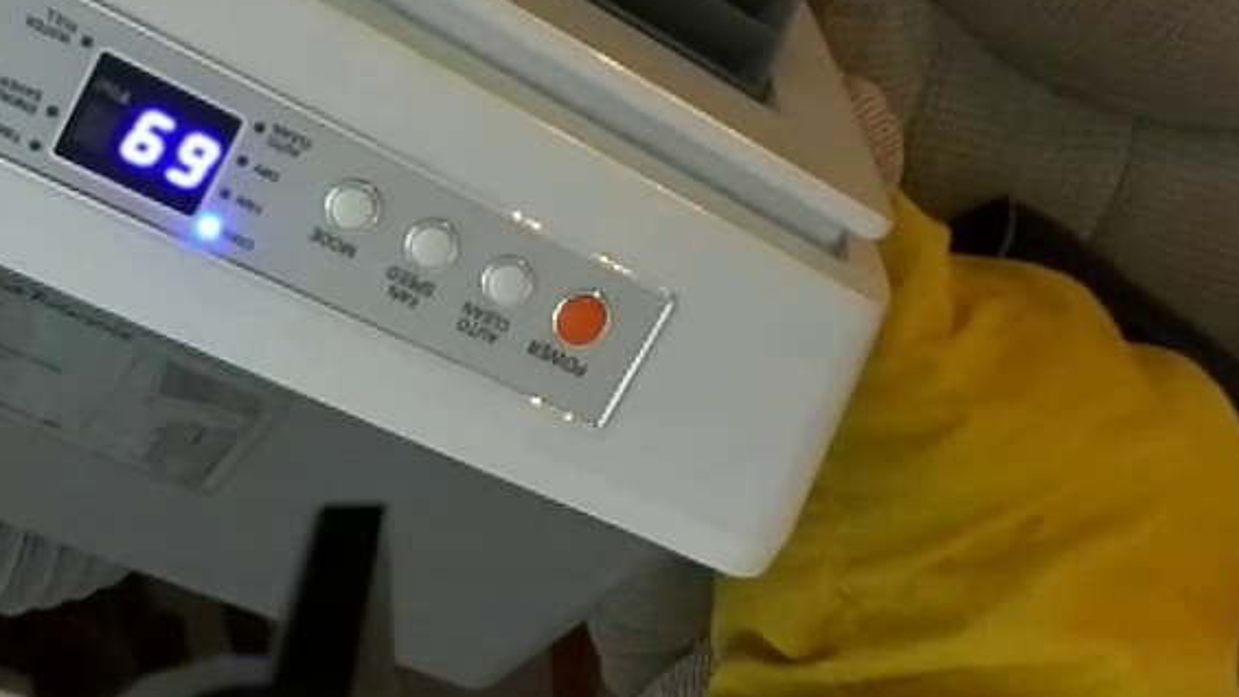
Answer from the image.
> How wide is the blue display, so I know how far to open the claw (mm)?
39 mm
> Say the depth of the blue display. Answer in mm.
423 mm
